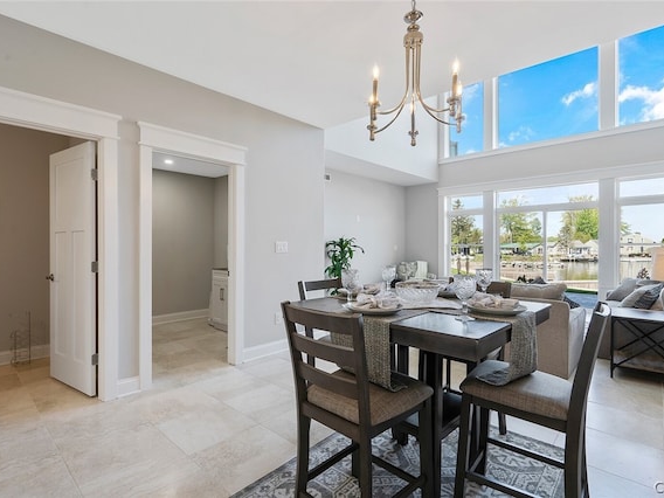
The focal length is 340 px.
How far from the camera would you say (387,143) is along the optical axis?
19.9ft

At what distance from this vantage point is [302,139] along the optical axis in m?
4.14

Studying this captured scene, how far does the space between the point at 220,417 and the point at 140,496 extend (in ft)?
2.56

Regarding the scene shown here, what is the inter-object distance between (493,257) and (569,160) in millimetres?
2149

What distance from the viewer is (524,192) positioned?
676 cm

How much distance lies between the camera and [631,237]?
5.63 m

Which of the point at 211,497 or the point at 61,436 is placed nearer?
the point at 211,497

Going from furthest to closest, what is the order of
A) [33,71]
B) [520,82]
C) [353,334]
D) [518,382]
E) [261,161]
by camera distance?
[520,82], [261,161], [33,71], [518,382], [353,334]

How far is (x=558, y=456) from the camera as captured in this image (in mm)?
1980

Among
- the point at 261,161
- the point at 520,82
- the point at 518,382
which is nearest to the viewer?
the point at 518,382

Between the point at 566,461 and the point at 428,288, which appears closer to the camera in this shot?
the point at 566,461

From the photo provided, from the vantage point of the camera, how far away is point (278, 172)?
3917 millimetres

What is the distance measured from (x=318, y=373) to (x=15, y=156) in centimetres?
422

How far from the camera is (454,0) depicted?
83.6 inches

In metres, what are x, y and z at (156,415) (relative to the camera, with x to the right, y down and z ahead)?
(-1.27, 1.20, 2.47)

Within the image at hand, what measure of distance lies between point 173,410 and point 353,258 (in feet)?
14.7

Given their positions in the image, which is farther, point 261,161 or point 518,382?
point 261,161

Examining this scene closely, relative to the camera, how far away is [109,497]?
1671 millimetres

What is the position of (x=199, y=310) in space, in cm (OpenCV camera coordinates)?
(-231, 107, 596)

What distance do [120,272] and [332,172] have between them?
423 centimetres

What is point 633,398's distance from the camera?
278 centimetres

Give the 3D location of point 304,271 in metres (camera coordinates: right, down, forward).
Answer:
(-0.34, 0.28, 4.20)

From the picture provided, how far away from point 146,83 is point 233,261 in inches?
68.1
